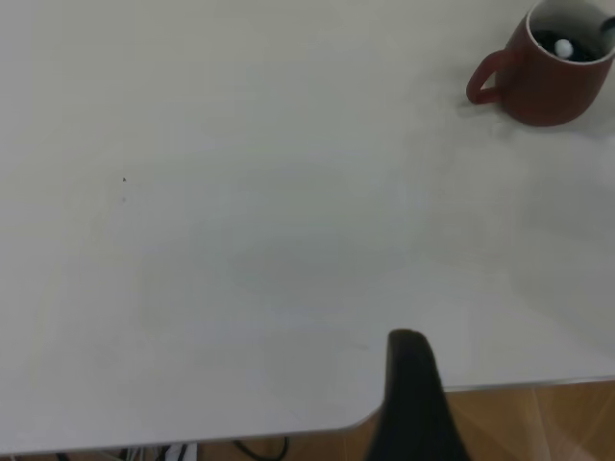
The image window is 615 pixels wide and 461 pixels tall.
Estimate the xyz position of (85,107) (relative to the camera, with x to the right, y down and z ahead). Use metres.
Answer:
(-0.224, -0.128, 0.582)

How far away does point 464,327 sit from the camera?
484 mm

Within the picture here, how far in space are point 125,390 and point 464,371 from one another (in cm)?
26.6

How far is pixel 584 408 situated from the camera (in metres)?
1.243

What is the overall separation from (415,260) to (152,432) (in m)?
0.253

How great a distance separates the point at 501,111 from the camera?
1.906 ft

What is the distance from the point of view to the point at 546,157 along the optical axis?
1.831 ft

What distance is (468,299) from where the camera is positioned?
49.5 cm

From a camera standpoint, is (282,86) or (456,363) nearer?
(456,363)

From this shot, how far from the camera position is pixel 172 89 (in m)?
0.592

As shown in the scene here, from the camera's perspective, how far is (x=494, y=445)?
120.8 centimetres

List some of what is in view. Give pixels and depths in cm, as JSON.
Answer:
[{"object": "cup", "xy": [548, 78], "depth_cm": 52.4}]

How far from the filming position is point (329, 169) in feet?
1.809

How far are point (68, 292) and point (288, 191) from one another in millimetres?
207

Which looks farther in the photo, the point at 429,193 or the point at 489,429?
the point at 489,429

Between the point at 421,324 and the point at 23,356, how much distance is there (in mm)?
320

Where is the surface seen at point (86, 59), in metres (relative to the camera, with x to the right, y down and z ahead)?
(-0.234, -0.183, 0.609)
